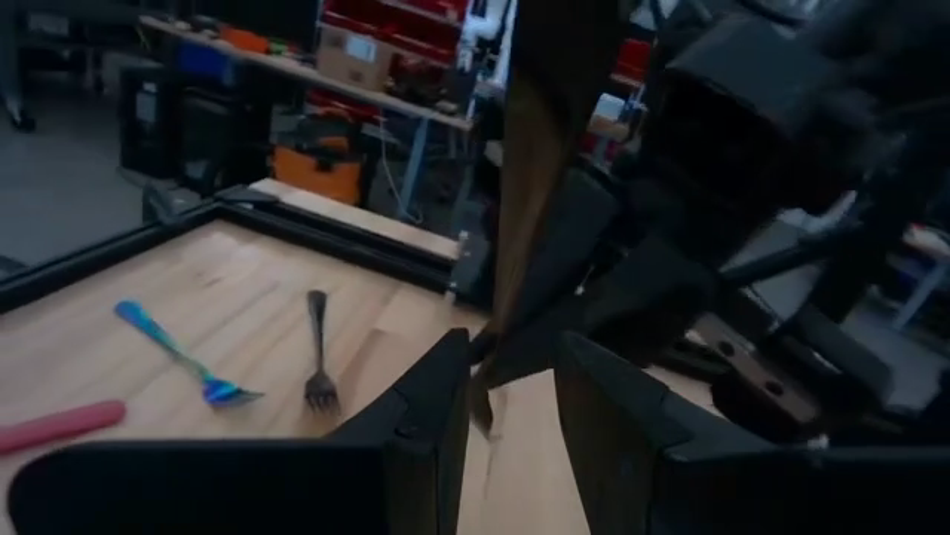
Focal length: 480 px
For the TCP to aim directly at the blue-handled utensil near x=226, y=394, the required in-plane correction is 7.7 inches left and 5.9 inches down.
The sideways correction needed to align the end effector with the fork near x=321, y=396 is 5.3 inches left.
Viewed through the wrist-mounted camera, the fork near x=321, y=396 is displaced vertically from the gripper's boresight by 6.6 inches down.
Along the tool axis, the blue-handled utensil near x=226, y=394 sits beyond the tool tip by 8.0 inches.
